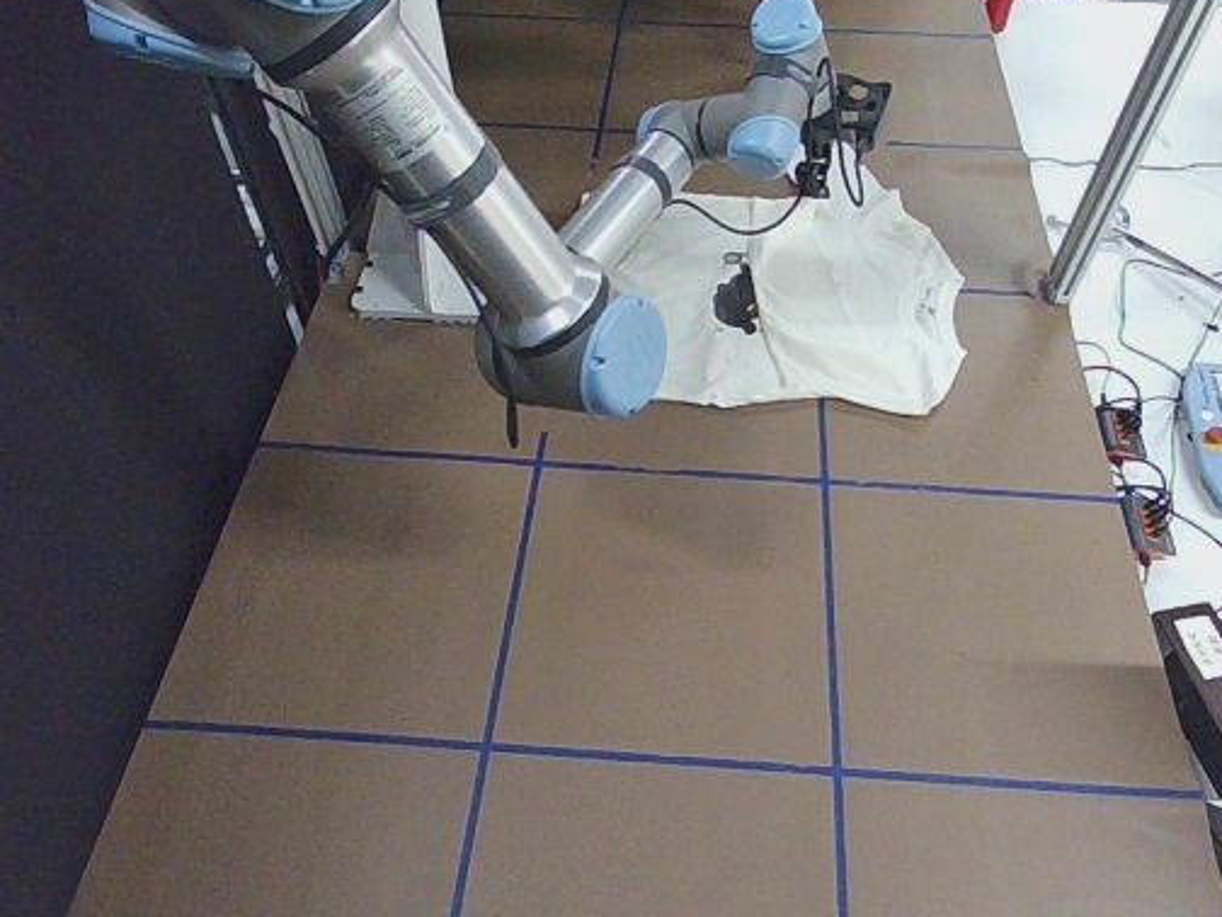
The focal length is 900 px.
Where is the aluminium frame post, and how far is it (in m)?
(1203, 3), 1.042 m
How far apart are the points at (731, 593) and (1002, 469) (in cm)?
43.8
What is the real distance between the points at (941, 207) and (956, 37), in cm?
60.4
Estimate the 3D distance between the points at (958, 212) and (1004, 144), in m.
0.243
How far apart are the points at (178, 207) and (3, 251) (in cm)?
29.5
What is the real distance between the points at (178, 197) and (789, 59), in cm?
74.1
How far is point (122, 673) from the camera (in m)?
1.057
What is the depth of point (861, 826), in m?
0.973
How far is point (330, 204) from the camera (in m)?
1.377
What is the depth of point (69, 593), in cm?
94.9
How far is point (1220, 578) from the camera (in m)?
1.267
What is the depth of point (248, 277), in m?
1.281
